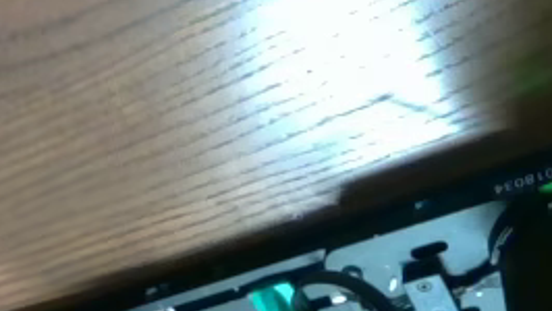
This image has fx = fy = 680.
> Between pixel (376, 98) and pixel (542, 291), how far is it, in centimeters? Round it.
10 centimeters.
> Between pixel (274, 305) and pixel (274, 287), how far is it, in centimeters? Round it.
1 centimeter.
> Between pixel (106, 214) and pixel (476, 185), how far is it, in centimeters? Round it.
17 centimeters.
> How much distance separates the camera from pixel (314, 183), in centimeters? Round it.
29 centimeters.
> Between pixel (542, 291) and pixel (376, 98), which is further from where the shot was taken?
Pixel (376, 98).
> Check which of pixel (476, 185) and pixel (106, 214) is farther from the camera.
Pixel (106, 214).
